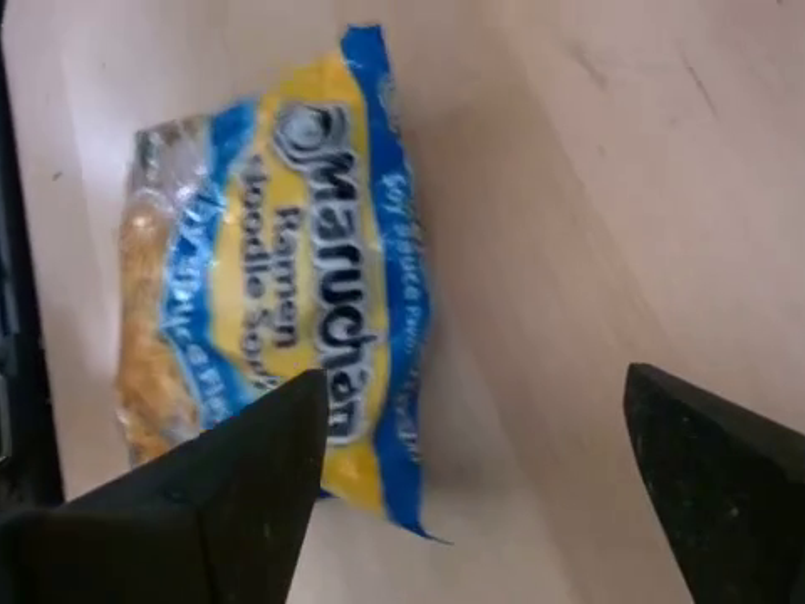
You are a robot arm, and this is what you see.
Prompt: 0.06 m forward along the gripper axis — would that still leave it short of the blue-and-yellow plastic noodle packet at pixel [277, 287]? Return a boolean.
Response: false

